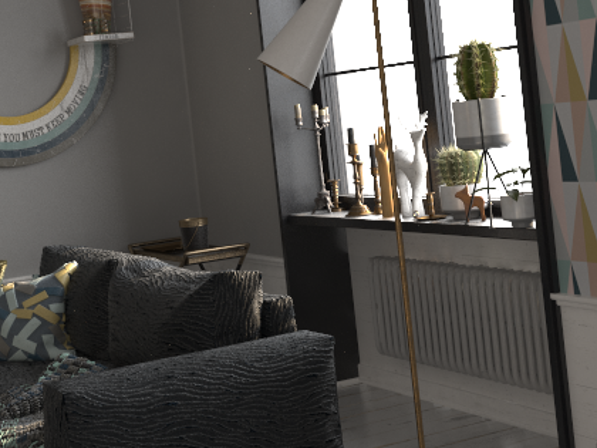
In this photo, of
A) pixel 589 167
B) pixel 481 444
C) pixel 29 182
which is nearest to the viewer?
pixel 589 167

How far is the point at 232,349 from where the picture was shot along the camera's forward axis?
12.1ft

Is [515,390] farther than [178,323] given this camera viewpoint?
Yes

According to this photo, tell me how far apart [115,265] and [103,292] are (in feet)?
0.51

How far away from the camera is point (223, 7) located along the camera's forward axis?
5.92 m

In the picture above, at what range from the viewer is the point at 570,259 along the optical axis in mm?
3988

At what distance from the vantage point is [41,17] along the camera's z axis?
604cm

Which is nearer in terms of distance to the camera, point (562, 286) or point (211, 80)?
point (562, 286)

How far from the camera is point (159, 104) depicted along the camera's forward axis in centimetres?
635

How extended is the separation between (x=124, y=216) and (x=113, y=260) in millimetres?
1679

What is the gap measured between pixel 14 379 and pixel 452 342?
5.51 ft

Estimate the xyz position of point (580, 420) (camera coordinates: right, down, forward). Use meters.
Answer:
(0.88, 0.61, 4.06)

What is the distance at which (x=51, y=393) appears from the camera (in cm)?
341

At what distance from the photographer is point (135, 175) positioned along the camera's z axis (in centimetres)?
631

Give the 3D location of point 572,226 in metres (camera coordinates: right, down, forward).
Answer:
(0.84, 0.01, 3.96)

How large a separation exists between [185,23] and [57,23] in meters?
0.66

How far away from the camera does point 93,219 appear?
20.4 feet

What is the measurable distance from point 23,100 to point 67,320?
1.59 m

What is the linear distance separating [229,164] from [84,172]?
730mm

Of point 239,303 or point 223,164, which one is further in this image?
point 223,164

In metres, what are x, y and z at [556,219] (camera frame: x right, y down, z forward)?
(0.81, -0.02, 4.02)

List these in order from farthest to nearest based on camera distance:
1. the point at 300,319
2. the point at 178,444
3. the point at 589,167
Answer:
the point at 300,319 → the point at 589,167 → the point at 178,444

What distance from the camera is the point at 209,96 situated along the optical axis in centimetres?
619
